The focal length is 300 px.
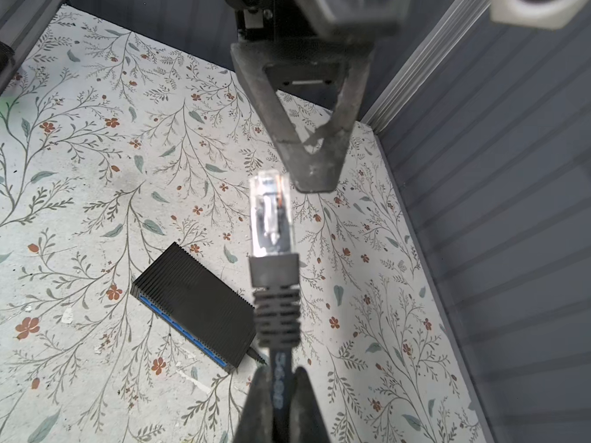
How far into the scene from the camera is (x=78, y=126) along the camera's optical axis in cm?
39.5

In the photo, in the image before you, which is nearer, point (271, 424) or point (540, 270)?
point (271, 424)

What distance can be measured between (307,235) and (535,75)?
46.4 cm

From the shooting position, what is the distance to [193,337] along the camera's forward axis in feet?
1.04

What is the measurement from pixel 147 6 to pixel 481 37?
2.205 feet

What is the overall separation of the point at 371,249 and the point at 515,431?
32.5 cm

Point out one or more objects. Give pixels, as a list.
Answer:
- black cable (281, 362)

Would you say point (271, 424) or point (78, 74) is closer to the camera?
point (271, 424)

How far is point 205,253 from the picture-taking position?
395 mm

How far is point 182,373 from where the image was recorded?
1.030 ft

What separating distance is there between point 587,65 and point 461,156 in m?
0.21

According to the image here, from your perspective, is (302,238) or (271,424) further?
(302,238)

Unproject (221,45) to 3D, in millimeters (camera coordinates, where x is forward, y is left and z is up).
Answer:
(629, 163, 358)

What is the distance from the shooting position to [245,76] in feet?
0.43

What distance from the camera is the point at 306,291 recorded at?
1.439ft

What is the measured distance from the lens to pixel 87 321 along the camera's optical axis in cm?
29.3

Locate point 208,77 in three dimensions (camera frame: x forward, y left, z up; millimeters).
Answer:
(586, 178, 273)

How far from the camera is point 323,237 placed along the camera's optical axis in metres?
0.51
